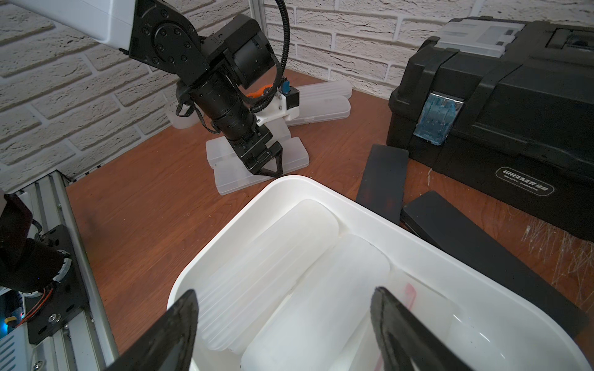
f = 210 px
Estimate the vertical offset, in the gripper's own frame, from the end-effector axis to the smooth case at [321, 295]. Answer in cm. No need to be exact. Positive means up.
-16
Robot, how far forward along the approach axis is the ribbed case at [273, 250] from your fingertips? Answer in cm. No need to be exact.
17
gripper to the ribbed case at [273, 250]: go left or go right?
left
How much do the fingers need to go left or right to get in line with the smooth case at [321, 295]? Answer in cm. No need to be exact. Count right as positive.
+4
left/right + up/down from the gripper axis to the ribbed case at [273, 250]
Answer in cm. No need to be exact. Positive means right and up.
(-2, -13)
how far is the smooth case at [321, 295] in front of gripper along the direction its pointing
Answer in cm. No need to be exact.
12
